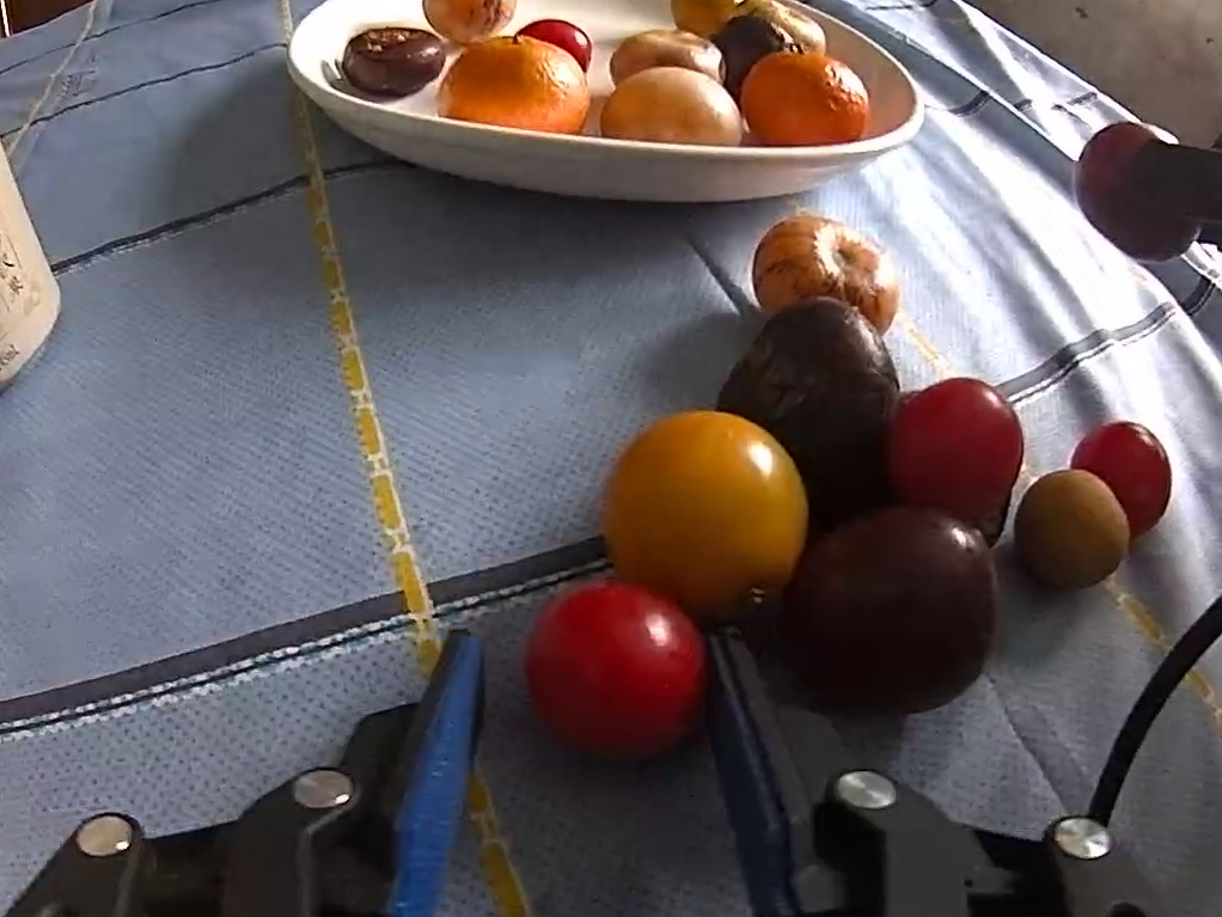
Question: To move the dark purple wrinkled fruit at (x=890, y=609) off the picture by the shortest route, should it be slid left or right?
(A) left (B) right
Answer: B

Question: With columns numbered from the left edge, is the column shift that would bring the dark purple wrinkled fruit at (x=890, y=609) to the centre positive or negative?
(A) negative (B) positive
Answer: A

